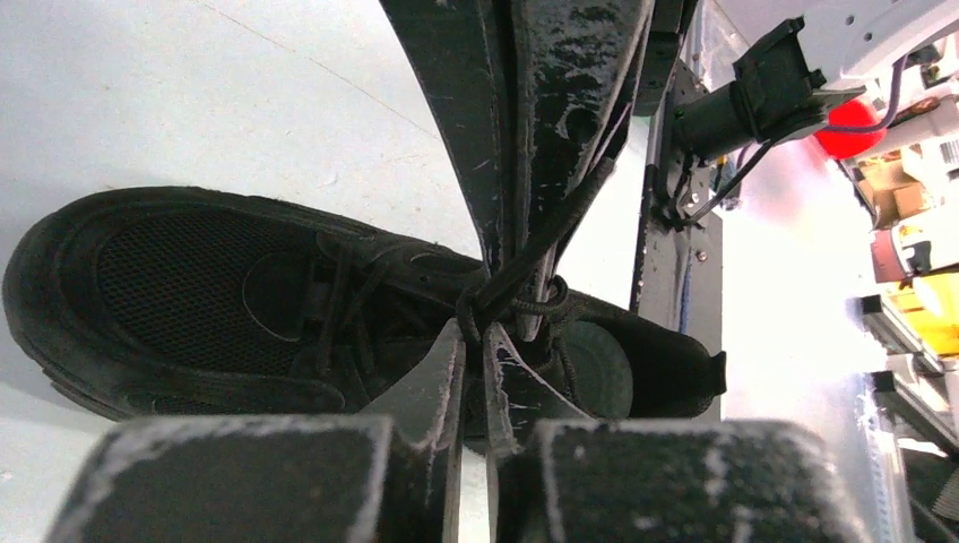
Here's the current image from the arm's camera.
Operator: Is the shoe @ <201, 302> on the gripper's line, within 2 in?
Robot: no
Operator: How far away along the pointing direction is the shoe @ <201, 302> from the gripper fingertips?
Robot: 0.6 cm
